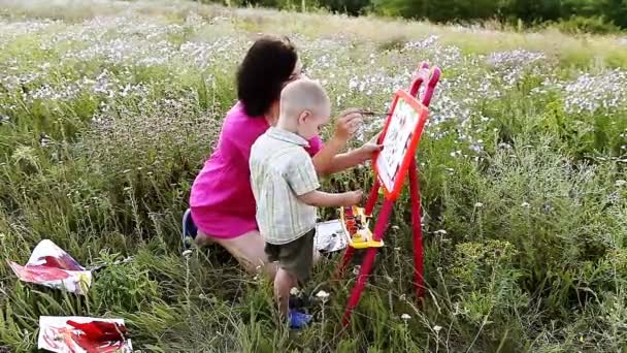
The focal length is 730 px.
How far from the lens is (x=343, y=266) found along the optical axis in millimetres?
3383

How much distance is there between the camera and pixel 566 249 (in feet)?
10.9

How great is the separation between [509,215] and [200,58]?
156 inches

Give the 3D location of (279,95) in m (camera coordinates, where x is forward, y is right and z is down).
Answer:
(3.30, -0.15, -0.37)

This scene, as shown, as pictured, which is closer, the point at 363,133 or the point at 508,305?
the point at 508,305

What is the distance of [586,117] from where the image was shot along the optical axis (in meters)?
4.61

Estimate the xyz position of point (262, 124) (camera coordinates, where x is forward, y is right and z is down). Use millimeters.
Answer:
(3424, -241, -246)

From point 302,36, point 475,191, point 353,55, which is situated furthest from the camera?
point 302,36

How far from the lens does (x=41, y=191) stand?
444cm

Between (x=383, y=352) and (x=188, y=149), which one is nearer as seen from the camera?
(x=383, y=352)

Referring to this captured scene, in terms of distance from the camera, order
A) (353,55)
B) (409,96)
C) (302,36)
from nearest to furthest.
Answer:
(409,96)
(353,55)
(302,36)

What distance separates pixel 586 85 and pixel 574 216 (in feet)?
6.91

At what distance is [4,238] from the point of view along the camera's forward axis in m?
3.82

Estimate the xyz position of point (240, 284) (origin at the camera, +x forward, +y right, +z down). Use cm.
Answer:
(353, -35, 52)

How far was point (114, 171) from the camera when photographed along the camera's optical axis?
435cm

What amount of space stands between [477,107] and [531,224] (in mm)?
1741

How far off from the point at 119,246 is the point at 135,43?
4.54 meters

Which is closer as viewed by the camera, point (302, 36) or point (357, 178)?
point (357, 178)

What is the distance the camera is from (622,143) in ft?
14.6

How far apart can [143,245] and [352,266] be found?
1108 mm

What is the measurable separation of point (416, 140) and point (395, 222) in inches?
49.7

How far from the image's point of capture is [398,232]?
371 centimetres

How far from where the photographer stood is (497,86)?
5.77 m
